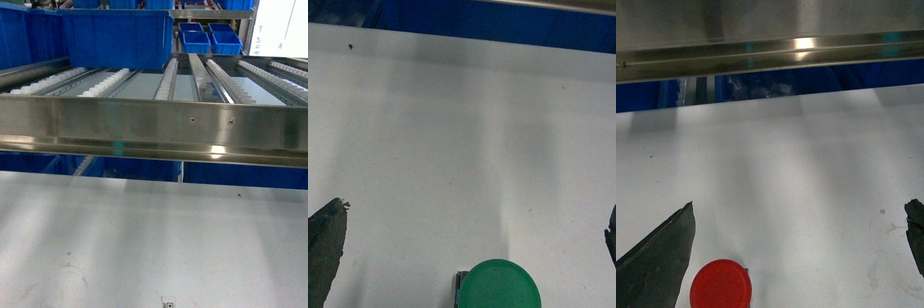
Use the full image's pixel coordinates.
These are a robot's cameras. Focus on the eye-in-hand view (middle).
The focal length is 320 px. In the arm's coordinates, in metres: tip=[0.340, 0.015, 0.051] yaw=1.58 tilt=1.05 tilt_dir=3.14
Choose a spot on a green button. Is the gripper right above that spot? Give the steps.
Green button: pixel (500, 290)
Where the gripper would land: (458, 266)
Error right in the image: about 0.016 m
Error up in the image: about -0.020 m
Image right, in the arm's axes = (cos(yaw), sin(yaw)) = (cos(1.58), sin(1.58)) = (-0.009, 1.000)
Image up, in the arm's axes = (-sin(yaw), cos(yaw)) = (-1.000, -0.009)
Move = error right * image right + error up * image up = 0.016 * (-0.009, 1.000) + (-0.020) * (-1.000, -0.009) = (0.020, 0.016) m
Target = tip + move = (0.340, 0.015) + (0.020, 0.016) = (0.360, 0.031) m
Length of the move = sqrt(0.020^2 + 0.016^2) = 0.026 m
Lined up (within 0.02 m)? 0.026 >= 0.02, so no
